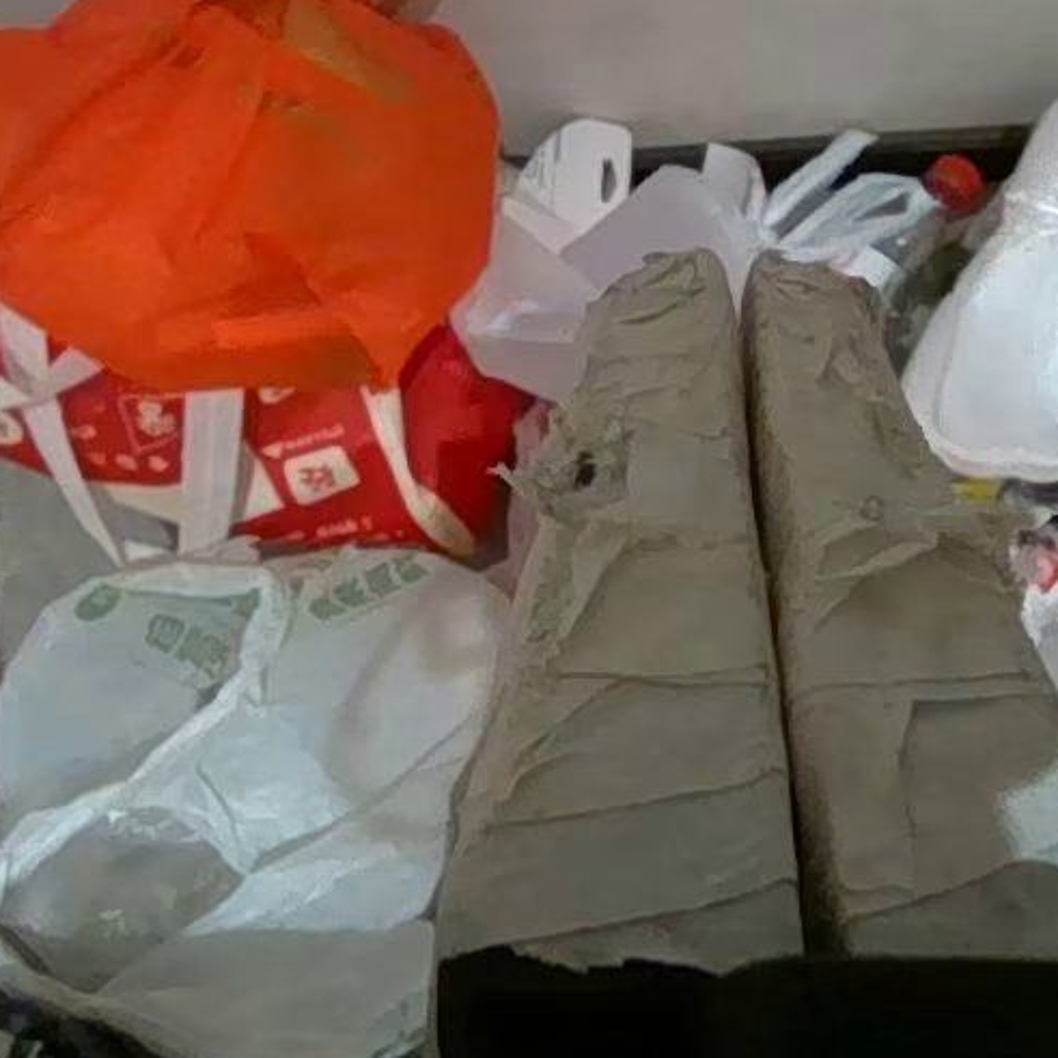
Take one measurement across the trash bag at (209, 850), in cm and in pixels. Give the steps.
Physical size ~ 18.4 cm
Opposite edges: (169, 1052), (267, 563)
Apparent size = sqrt((267 - 169)**2 + (1052 - 563)**2) = 499 px
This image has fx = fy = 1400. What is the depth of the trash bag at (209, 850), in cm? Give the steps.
Distance = focal length * physical size / apparent size = 1400 * 18.4 / 499 = 51.6 cm
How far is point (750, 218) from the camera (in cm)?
76.8
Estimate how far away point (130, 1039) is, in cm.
51.0
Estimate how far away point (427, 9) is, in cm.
66.7
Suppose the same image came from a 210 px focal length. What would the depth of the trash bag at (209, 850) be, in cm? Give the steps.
Distance = focal length * physical size / apparent size = 210 * 18.4 / 499 = 7.7 cm
